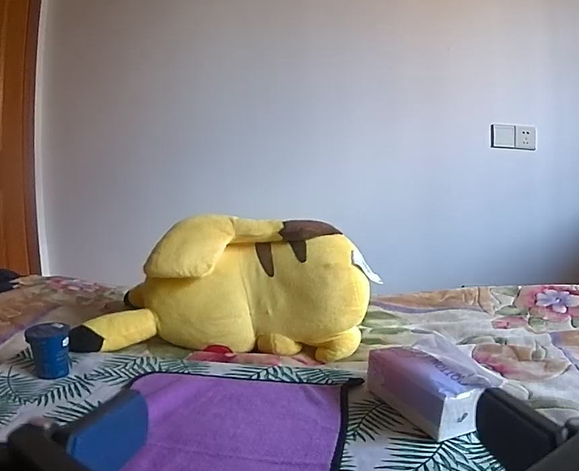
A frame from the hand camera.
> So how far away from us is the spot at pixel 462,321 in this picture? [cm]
87.6 centimetres
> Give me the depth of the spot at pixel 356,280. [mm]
752 millimetres
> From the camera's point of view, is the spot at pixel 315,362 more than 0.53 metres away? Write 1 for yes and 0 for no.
1
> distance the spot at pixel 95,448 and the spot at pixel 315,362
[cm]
68.1 centimetres
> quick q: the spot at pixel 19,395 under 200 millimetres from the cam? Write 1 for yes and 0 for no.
0
